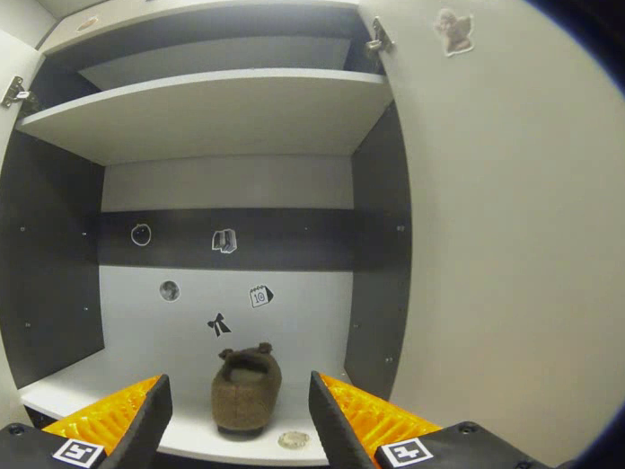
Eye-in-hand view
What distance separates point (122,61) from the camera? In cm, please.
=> The camera is 30.4 centimetres from point (122,61).
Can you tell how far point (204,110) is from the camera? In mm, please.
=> Estimated at 303 millimetres.
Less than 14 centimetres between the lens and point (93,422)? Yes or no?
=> yes
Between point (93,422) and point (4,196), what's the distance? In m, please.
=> Estimated: 0.354 metres.
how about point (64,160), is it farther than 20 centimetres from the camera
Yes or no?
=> yes
